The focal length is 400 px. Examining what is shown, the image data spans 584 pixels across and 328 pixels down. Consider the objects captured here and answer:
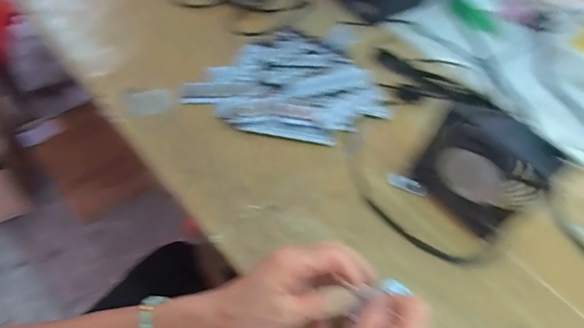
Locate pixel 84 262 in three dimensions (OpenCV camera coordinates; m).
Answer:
(-0.583, 0.277, 1.136)

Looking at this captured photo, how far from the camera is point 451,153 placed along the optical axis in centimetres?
39.6

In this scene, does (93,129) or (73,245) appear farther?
(73,245)

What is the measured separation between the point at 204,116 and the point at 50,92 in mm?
825

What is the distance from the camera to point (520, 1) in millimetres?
688

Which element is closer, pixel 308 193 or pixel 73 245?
pixel 308 193

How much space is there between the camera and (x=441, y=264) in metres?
0.415

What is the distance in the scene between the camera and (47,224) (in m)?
1.197

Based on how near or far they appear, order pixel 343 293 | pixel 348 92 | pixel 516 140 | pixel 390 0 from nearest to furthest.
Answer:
pixel 343 293, pixel 516 140, pixel 348 92, pixel 390 0

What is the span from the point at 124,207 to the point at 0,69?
0.513 m

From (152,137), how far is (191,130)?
1.72 inches

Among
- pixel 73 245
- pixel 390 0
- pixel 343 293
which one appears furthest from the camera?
pixel 73 245

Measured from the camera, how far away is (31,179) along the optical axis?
3.566ft

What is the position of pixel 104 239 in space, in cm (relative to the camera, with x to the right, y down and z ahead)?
(-56.4, 22.6, 121.2)

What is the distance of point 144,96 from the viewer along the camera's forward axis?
49.5 centimetres

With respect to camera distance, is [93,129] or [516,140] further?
[93,129]

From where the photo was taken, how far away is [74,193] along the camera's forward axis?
1161mm

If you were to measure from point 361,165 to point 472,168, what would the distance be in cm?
12.0

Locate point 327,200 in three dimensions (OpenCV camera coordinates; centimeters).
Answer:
(3.9, 4.1, 44.4)

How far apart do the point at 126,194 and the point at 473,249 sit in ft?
3.456

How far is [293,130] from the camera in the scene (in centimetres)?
48.1

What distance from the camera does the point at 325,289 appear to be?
328mm

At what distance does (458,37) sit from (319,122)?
29.4 centimetres
